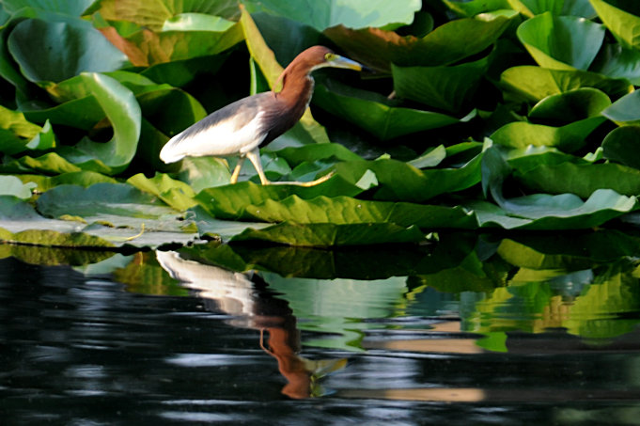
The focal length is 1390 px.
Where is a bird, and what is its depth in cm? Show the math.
Position in the image: (256, 117)
Edges: (165, 162), (348, 58)
Apparent span = √((348 - 165)² + (162 - 58)²) = 210 px
Physical span ≈ 41.6 cm
Depth = focal length × physical span / apparent span = 1390 × 41.6 / 210 = 275.4 cm
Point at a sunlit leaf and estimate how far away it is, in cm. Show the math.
Position in the image: (333, 233)
Edges: (231, 239), (423, 235)
Apparent span = √((423 - 231)² + (239 - 235)²) = 192 px
Physical span ≈ 33.2 cm
Depth = focal length × physical span / apparent span = 1390 × 33.2 / 192 = 240.4 cm
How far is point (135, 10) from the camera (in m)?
3.37
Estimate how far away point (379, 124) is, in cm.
307.6
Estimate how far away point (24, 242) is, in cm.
244.4
